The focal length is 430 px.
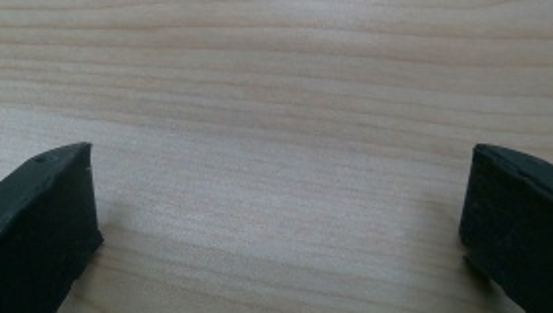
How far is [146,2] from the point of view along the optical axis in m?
0.133

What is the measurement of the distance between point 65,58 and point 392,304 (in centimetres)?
11.1

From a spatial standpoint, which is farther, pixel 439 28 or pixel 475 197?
pixel 439 28

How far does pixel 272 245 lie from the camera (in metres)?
0.103

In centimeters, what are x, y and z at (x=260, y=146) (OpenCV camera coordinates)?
(-0.4, -0.3, 11.4)

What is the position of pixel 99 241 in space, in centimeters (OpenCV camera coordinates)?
(-4.2, 2.0, 9.8)

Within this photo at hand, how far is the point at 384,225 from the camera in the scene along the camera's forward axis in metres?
0.107

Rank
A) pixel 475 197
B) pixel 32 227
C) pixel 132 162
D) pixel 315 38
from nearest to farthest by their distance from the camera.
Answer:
pixel 32 227 → pixel 475 197 → pixel 132 162 → pixel 315 38

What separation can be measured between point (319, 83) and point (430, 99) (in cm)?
3.1

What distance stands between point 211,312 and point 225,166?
35mm

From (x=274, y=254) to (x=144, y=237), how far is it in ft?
0.103

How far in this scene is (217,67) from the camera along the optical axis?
4.87 inches

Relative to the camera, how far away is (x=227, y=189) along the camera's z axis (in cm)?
10.8

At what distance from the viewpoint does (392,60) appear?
0.422 feet

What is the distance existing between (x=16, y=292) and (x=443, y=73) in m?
0.118

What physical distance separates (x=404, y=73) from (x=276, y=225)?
59 mm

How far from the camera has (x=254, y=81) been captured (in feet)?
0.402

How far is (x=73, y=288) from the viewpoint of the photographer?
9.5 centimetres

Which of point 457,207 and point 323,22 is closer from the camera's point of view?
point 457,207

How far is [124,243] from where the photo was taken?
100 mm

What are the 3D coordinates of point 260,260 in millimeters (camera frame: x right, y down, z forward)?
(-4, 24, 101)

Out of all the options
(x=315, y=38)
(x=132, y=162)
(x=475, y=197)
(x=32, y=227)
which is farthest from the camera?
(x=315, y=38)
